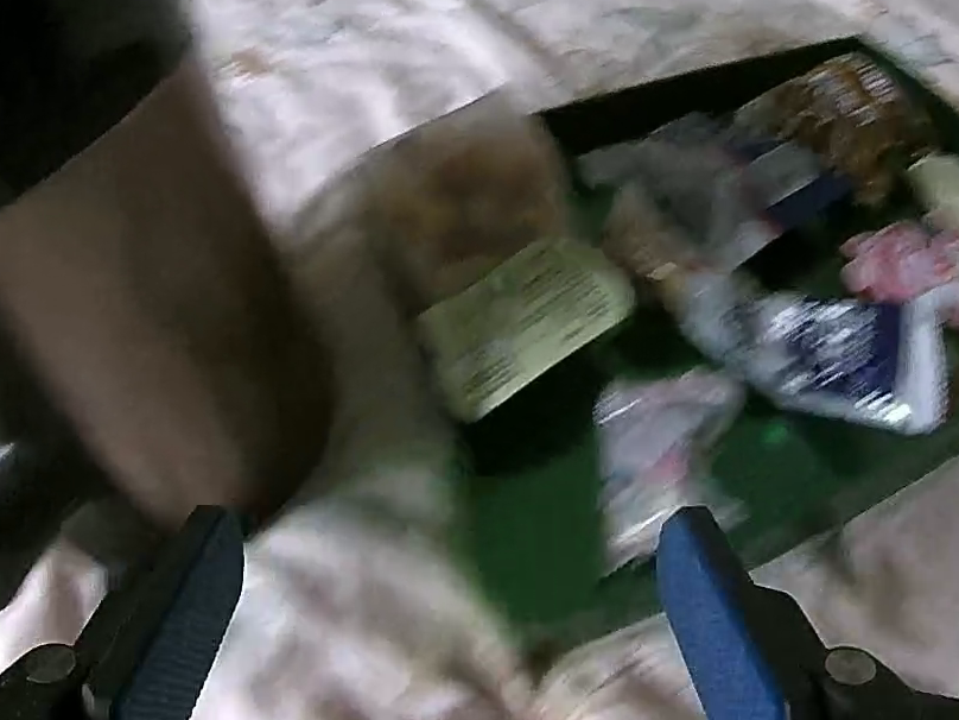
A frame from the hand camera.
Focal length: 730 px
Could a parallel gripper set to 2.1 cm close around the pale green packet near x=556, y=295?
No
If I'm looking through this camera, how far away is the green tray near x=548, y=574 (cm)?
It's about 21.6 cm away.
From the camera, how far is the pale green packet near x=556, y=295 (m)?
I'd say 0.242 m.
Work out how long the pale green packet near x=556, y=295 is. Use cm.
6.9 cm.
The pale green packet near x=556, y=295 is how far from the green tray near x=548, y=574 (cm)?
About 9.1 cm, straight-line.
